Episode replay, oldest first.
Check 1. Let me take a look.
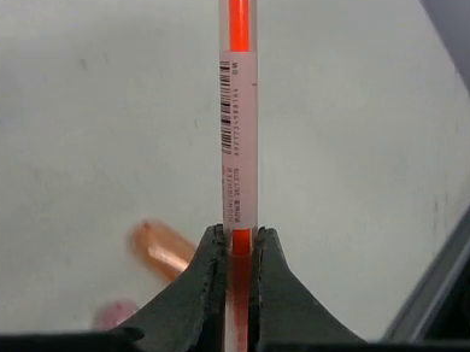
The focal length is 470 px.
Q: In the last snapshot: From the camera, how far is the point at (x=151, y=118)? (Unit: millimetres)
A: 293 mm.
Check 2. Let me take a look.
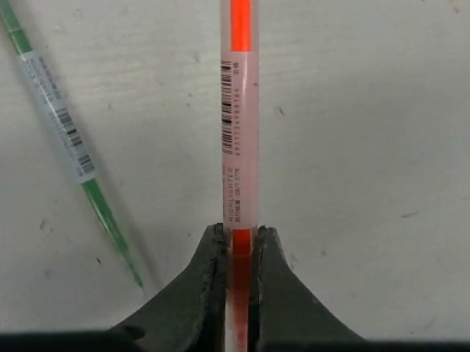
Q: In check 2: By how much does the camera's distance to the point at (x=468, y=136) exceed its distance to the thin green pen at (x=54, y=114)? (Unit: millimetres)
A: 50 mm.
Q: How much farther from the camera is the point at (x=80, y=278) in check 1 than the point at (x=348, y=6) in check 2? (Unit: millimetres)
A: 43 mm.
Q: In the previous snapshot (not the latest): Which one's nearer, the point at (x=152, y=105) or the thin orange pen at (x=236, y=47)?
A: The thin orange pen at (x=236, y=47).
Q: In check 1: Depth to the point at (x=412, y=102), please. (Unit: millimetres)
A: 483 mm.
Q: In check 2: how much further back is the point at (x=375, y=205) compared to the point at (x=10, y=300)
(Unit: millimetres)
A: 35 mm.
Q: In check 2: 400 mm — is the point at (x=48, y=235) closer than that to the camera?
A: Yep.
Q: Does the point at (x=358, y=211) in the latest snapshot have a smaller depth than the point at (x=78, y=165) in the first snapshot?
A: Yep.
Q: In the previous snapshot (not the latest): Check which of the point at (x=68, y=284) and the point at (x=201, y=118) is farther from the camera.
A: The point at (x=201, y=118).
